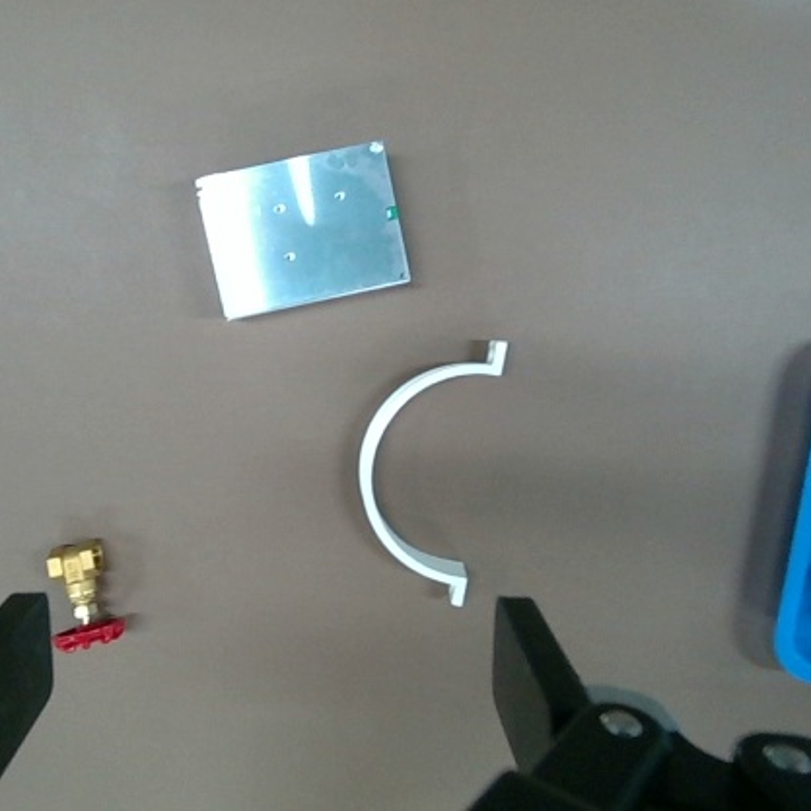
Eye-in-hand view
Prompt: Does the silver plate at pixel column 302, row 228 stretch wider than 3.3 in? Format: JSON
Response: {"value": true}

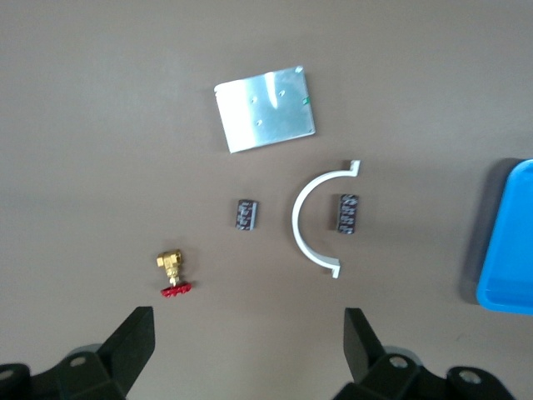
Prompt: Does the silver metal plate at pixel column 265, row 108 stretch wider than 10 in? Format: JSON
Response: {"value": false}

